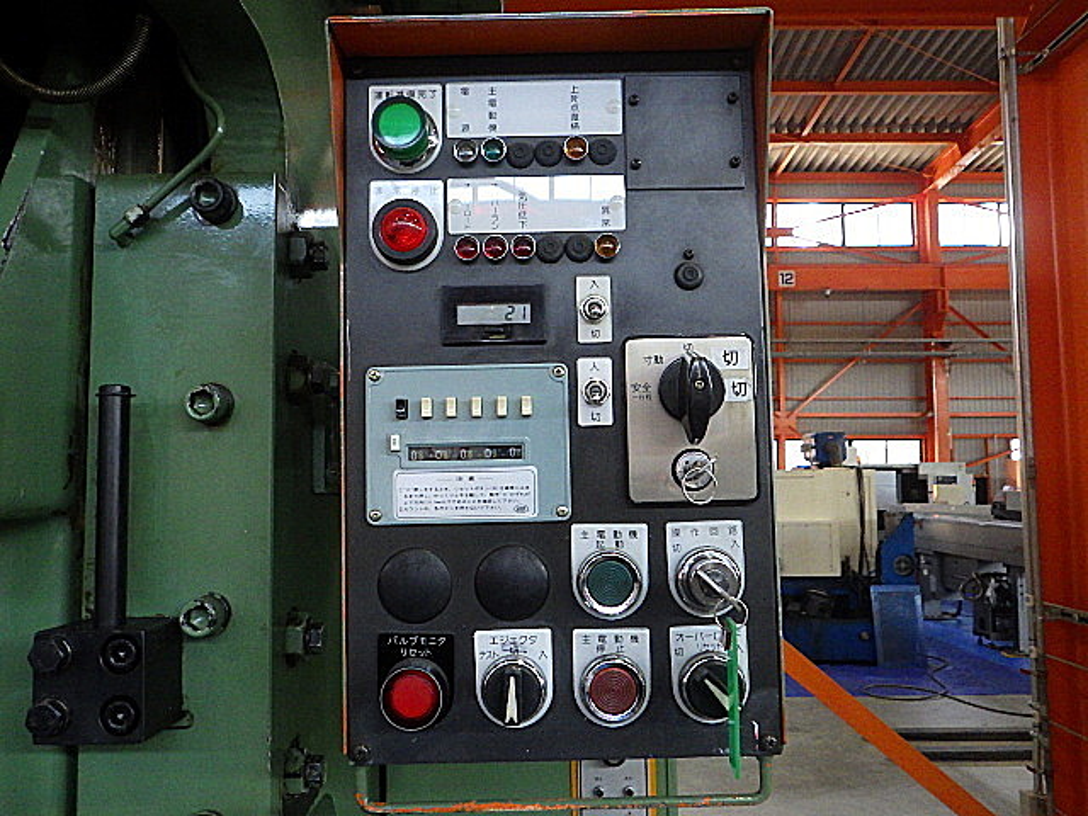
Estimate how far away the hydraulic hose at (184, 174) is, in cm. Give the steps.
Edge pixels: (191, 72), (118, 245)
Actual size ≈ 14.8 cm
Size in the image = √((191 - 118)² + (245 - 72)²) = 188 px
Focal length ≈ 880 px
Depth = focal length × actual size / size in the image = 880 × 14.8 / 188 = 69.3 cm
